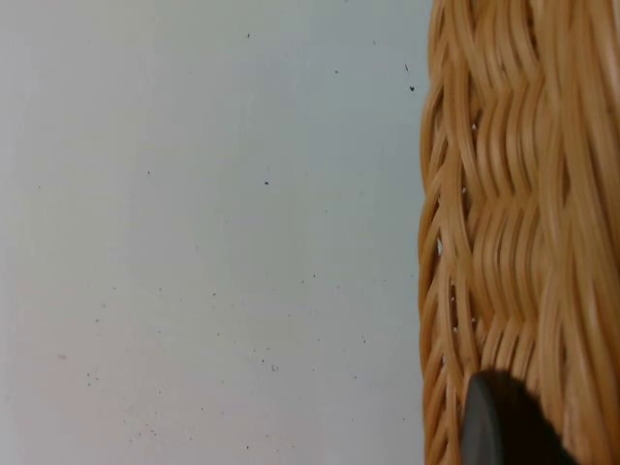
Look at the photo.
Work out how far the basket @ (522, 222) is from the camera's viewpoint. (in mm) Just the number.
Answer:
110
Work out how far the surface at (494, 250) is from the camera's viewpoint. (in mm) Just the number.
Answer:
116
Work out how far the surface at (391, 450) is from the camera's viewpoint. (in mm) Just the number.
Answer:
283
Work out how far the surface at (234, 393) is from the camera's viewpoint. (in mm) Just the number.
Answer:
255
Work out how far the surface at (277, 42) is from the camera's viewpoint. (in mm) Just the number.
Answer:
274
